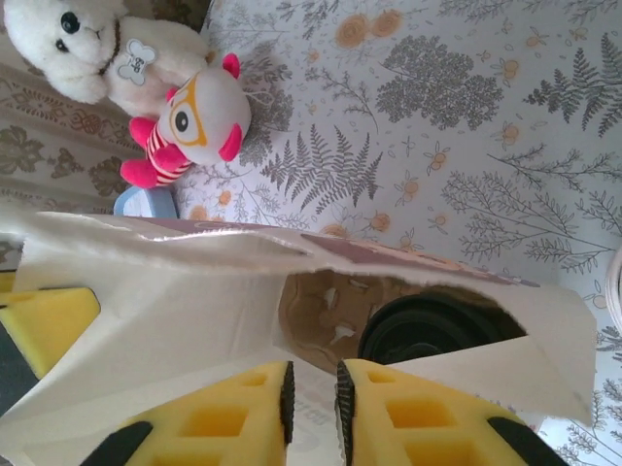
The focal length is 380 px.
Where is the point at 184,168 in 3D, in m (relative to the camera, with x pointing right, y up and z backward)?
(-0.175, 0.087, -0.512)

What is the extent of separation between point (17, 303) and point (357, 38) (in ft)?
1.304

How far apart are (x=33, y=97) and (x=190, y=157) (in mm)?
254

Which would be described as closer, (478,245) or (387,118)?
(478,245)

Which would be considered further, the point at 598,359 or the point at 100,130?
the point at 100,130

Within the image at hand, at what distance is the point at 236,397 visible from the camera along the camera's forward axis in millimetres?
71

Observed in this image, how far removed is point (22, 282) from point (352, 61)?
36.8 cm

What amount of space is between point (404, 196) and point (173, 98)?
0.965 ft

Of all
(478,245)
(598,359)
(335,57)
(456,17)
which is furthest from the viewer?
(335,57)

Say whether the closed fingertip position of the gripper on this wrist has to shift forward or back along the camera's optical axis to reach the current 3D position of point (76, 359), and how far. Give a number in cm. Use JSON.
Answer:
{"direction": "forward", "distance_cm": 7.8}

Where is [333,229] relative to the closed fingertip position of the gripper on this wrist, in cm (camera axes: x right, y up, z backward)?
(2.0, 3.9, -30.9)

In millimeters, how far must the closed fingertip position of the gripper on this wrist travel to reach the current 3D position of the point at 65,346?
137

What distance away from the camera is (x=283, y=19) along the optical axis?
1.586ft

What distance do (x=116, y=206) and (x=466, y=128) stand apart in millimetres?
474

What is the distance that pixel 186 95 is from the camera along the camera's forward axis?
0.429 m

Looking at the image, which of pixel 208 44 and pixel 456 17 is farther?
pixel 208 44

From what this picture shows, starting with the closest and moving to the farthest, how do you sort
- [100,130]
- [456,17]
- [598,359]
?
[598,359]
[456,17]
[100,130]

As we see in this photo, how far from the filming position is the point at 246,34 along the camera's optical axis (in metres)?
0.517

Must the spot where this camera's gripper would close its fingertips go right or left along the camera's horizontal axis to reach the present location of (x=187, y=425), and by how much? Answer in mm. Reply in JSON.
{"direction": "left", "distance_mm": 22}

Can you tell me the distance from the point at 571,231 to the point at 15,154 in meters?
0.655

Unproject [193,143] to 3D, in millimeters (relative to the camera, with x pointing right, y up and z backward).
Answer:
(-137, 102, -433)

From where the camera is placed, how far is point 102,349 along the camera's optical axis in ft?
0.592

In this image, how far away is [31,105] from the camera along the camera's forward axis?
507 mm

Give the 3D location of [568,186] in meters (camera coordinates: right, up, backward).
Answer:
(0.199, 0.036, -0.294)

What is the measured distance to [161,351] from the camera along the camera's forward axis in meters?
0.201

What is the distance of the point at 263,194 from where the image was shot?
46.1cm

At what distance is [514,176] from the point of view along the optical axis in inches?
12.41
